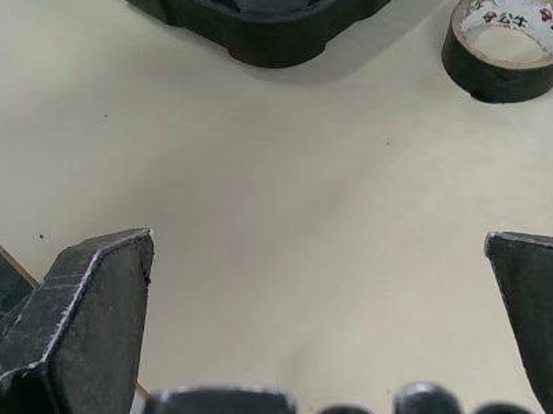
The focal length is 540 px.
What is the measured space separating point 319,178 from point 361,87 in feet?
0.170

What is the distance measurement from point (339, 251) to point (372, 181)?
3.3 centimetres

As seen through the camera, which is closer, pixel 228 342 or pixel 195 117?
pixel 228 342

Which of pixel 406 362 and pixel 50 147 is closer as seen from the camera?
pixel 406 362

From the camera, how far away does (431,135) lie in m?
0.214

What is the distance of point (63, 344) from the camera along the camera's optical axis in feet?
0.201

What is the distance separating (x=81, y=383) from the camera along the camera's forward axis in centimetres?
6.4

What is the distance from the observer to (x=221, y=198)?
198 mm

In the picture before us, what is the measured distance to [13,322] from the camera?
64 millimetres

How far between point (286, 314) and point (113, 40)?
0.154m

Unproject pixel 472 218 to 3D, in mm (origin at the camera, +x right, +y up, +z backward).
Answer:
(70, -4, -191)

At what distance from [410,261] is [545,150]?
0.248 ft

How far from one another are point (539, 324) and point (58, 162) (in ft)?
0.606

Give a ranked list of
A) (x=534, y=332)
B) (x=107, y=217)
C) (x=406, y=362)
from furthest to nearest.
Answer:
(x=107, y=217) > (x=406, y=362) > (x=534, y=332)

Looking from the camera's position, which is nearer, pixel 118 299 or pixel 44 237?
pixel 118 299

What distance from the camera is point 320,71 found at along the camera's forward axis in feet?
0.764

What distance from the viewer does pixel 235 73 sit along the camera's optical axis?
0.765 ft

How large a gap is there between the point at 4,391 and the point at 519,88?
216 mm

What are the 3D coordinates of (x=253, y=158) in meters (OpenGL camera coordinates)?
(-0.009, 0.018, -0.208)

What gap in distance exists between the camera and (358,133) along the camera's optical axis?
214 mm

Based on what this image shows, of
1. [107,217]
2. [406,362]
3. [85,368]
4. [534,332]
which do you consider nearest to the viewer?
[85,368]

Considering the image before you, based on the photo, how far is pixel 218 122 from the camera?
219 mm

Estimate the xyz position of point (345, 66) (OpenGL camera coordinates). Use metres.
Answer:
(0.030, 0.060, -0.236)
